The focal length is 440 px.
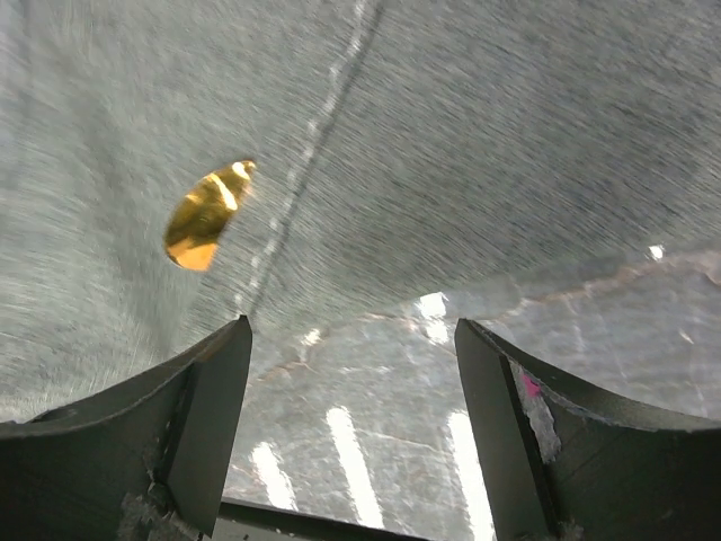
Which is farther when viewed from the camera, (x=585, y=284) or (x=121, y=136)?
(x=121, y=136)

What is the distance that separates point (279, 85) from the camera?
0.592 feet

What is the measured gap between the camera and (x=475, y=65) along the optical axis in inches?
5.84

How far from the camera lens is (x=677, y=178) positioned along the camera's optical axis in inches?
5.40

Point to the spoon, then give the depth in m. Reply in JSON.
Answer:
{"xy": [206, 216], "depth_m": 0.225}

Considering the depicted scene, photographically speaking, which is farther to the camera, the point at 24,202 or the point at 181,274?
the point at 24,202

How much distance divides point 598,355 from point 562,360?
0.043ft

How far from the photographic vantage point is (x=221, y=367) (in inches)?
4.59

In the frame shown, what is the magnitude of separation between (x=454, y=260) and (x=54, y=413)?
0.461 feet

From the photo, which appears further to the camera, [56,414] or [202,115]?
[202,115]

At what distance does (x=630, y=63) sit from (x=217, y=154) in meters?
0.166

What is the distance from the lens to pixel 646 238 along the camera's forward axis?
14.7cm

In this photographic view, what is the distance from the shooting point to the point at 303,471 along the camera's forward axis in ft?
0.890

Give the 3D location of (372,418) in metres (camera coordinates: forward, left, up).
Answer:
(0.230, -0.007, -0.077)

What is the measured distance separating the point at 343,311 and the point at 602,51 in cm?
14.3

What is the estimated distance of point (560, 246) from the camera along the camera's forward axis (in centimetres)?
15.9

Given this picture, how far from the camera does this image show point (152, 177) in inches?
9.04

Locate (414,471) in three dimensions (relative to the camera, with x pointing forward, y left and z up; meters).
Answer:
(0.232, -0.030, -0.106)
